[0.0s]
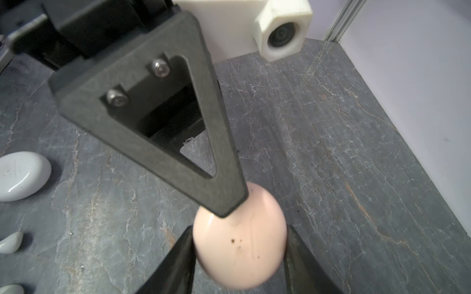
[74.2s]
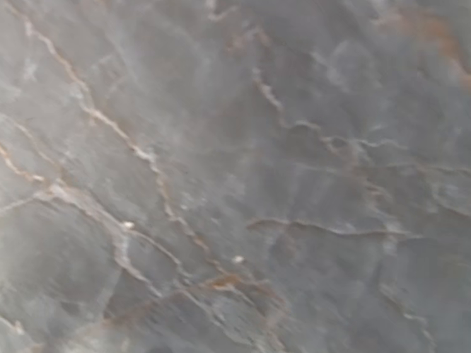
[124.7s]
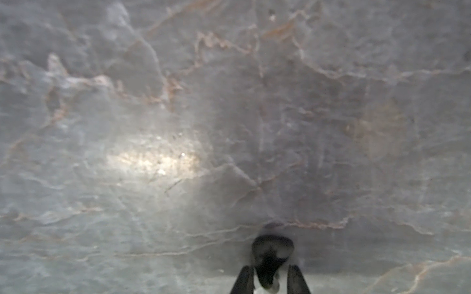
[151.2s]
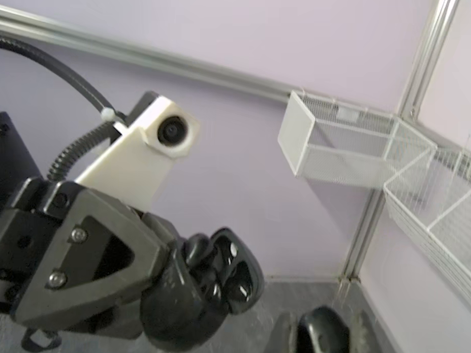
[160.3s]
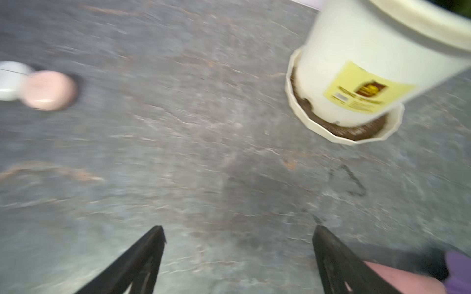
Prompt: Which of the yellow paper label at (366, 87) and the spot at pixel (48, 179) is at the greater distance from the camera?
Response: spot at pixel (48, 179)

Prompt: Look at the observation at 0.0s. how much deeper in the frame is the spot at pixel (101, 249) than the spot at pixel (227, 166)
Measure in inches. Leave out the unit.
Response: 3.8

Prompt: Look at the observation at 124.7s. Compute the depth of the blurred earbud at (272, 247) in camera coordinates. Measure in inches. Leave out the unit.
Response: 3.5

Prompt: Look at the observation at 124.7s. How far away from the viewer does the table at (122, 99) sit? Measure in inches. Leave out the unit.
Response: 3.0

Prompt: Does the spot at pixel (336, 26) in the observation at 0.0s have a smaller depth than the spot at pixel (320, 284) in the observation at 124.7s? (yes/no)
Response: no

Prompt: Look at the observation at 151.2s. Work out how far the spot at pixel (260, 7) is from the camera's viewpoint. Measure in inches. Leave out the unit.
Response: 23.6

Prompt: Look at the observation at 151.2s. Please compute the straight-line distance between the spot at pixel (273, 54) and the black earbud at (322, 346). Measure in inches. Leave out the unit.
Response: 24.0

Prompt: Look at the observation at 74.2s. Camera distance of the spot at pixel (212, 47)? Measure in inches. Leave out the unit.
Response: 4.6

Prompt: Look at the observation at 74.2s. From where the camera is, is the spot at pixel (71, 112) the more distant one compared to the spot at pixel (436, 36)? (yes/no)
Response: no

